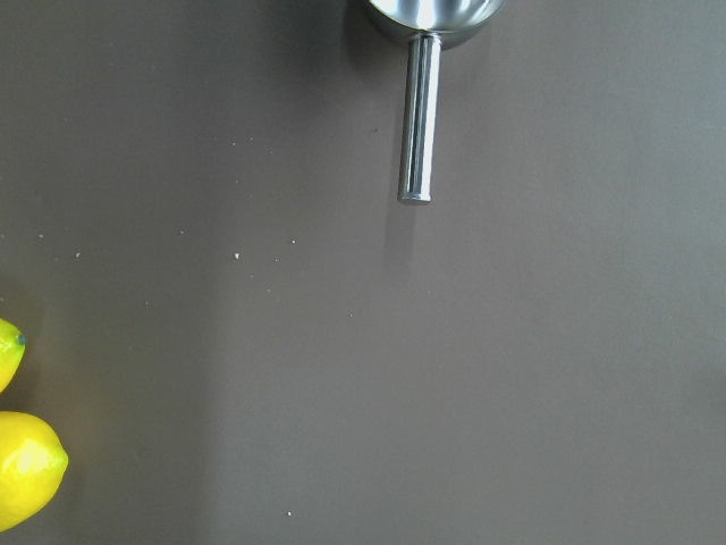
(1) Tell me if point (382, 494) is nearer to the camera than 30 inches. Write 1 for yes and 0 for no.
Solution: 1
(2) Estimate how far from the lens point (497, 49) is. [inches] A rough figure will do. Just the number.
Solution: 14
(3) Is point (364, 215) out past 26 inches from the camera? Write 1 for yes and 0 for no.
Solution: 0
